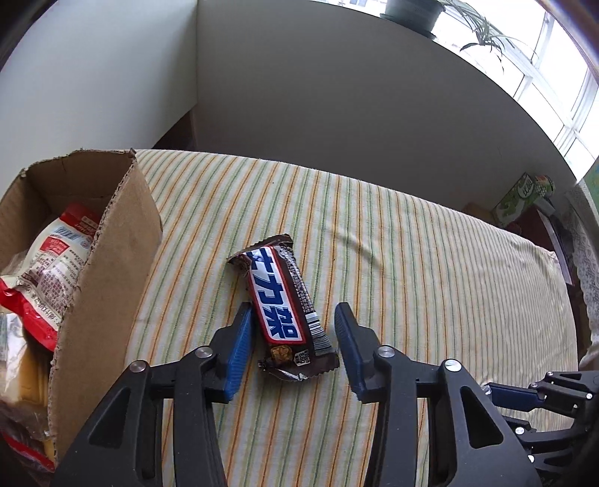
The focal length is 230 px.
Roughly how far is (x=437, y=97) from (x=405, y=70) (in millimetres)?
115

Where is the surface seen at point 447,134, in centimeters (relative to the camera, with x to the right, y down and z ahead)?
(43.6, -32.8, 49.4)

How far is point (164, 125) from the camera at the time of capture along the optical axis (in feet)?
1.345

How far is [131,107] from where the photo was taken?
0.916ft

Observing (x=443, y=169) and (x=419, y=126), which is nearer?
(x=419, y=126)

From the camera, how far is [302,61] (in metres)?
0.411

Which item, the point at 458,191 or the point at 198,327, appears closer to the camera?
the point at 198,327

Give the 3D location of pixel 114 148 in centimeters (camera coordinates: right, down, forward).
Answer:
(-31.1, -17.4, 27.8)

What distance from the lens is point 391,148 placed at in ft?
1.906

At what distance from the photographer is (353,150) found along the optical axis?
0.611 meters

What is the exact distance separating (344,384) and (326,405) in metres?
0.016

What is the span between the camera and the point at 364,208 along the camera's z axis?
0.594 feet

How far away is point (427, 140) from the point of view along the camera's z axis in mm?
529

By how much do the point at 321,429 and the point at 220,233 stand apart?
0.447ft

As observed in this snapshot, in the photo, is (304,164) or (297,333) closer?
(297,333)

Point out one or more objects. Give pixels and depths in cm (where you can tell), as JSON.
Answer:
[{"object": "open cardboard box", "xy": [108, 259], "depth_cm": 7.6}, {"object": "striped cloth", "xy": [430, 284], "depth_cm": 15.3}, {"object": "brown chocolate bar", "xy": [286, 305], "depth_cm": 10.8}, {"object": "green box", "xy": [514, 200]}]

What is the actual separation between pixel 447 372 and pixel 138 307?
0.156 metres

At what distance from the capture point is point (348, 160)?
641 mm
